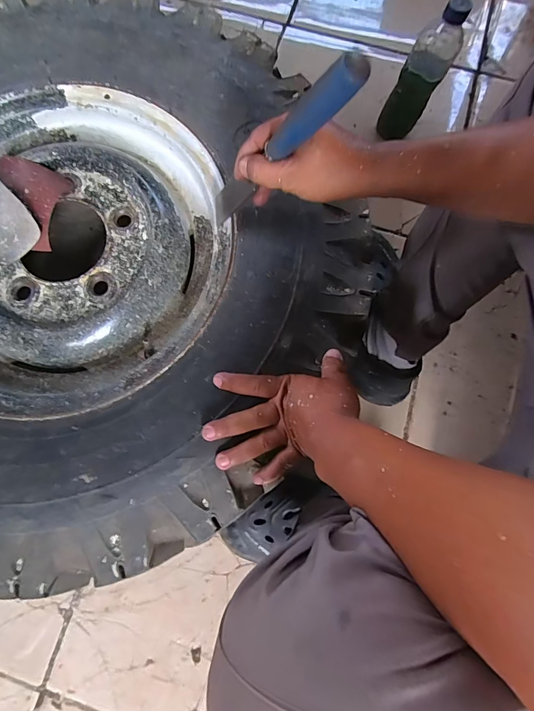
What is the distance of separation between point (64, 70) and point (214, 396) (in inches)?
19.05

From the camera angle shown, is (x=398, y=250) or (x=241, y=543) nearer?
(x=241, y=543)

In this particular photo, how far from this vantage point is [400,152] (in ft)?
0.950

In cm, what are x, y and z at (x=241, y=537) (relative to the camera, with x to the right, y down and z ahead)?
(-3.7, 23.9, 52.8)

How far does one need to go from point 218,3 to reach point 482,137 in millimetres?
783

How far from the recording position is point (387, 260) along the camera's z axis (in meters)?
0.603

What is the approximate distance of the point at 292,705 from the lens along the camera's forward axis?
157 millimetres

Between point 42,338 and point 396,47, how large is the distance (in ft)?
2.849

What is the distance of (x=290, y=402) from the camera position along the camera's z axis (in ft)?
1.211

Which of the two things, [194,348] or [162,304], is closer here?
[194,348]

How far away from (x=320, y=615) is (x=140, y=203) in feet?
1.551

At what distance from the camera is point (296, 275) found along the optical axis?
16.48 inches

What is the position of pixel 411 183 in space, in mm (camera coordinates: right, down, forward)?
(115, -140, 299)

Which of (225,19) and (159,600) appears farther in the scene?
(225,19)

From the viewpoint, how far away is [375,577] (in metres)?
0.203

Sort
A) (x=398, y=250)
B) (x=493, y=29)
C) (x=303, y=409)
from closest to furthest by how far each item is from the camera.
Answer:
(x=303, y=409), (x=398, y=250), (x=493, y=29)

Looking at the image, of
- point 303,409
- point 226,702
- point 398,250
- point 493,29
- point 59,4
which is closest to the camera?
point 226,702

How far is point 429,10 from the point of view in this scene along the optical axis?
31.60 inches

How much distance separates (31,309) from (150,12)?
43.5 centimetres

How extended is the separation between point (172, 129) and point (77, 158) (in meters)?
0.134

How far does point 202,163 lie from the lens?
47.2 cm

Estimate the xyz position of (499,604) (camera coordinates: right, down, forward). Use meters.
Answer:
(0.085, 0.090, 0.156)

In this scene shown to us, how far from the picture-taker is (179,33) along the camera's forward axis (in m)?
0.440
